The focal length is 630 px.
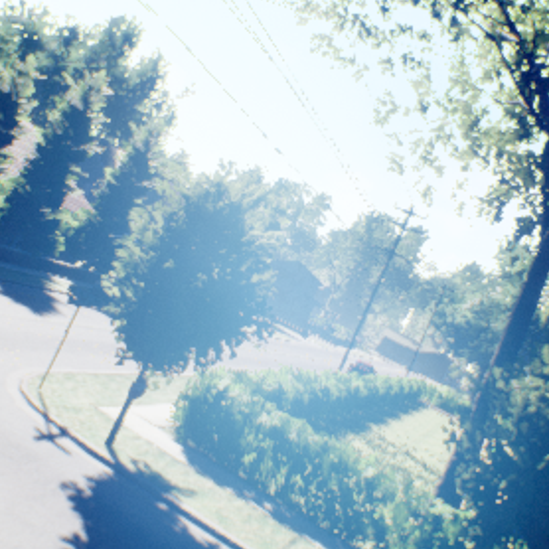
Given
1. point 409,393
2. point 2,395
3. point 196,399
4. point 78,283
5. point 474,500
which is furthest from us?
point 409,393

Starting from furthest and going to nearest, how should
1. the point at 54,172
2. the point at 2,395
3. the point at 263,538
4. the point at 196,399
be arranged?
the point at 54,172 > the point at 196,399 > the point at 2,395 > the point at 263,538

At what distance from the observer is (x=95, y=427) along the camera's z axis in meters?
14.1

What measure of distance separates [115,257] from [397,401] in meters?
25.2

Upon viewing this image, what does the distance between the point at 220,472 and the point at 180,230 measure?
5884 millimetres

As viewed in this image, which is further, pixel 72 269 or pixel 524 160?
pixel 72 269

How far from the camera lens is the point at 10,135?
28.8 meters

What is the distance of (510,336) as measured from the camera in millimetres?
16664

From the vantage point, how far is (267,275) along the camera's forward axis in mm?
12492

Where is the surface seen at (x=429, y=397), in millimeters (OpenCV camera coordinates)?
(16638, 13021, 68593)

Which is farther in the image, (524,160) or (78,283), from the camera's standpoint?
(78,283)

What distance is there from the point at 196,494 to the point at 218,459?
233 centimetres

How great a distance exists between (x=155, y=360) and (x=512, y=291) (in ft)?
229

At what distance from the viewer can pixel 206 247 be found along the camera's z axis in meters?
13.1

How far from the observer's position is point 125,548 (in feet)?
32.6

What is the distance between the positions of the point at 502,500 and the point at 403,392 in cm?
4094

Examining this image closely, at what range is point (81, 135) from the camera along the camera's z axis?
32.8 m

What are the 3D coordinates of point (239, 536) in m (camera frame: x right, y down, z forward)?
(-0.63, 4.78, 12.02)

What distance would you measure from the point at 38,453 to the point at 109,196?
29.0 metres

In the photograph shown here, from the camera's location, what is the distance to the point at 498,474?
36.4 feet

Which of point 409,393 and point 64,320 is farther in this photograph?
point 409,393

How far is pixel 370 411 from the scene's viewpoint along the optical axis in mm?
39019

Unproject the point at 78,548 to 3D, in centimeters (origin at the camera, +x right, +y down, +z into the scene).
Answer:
(-279, 386, 932)
